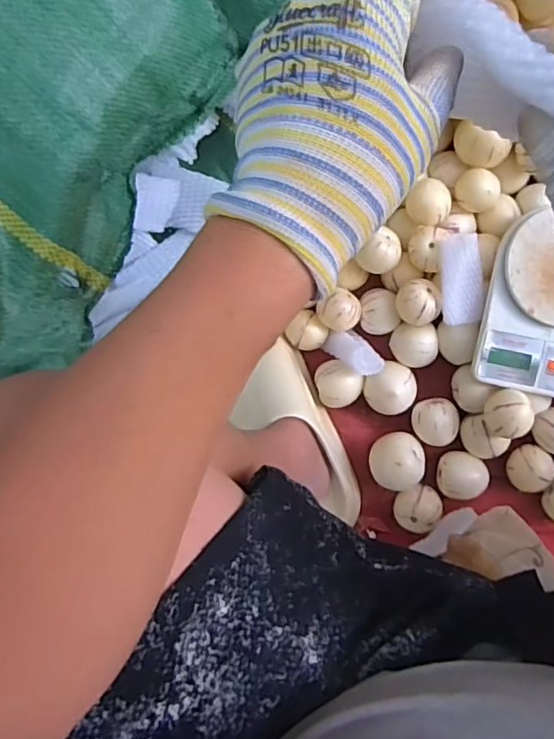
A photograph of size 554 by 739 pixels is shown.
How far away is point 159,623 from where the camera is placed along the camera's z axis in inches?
12.05

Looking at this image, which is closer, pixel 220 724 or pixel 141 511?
pixel 141 511

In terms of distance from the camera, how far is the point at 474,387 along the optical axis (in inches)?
26.16

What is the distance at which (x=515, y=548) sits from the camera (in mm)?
573

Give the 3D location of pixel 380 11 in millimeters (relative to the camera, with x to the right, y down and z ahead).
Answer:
(37, -125, 187)

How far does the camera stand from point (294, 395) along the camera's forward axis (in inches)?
26.55

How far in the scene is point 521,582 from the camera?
1.247 ft

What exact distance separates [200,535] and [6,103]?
32.2 cm

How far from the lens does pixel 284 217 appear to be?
200mm

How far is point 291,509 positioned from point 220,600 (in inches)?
3.60

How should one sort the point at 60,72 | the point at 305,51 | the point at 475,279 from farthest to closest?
the point at 475,279 > the point at 60,72 > the point at 305,51

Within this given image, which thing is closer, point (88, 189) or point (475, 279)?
point (88, 189)

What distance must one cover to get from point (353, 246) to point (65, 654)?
0.186 meters

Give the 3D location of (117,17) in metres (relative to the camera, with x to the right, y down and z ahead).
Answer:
(-0.114, -0.259, 0.420)

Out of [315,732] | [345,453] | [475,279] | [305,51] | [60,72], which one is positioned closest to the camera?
[305,51]

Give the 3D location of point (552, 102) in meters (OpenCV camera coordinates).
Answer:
(0.108, -0.104, 0.201)

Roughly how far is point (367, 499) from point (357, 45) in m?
0.619

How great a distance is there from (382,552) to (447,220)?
1.245ft

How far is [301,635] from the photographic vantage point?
0.358 m

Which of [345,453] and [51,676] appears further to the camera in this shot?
[345,453]

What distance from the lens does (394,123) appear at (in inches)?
7.81

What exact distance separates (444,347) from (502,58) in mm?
499

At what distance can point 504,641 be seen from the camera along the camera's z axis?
0.369 metres
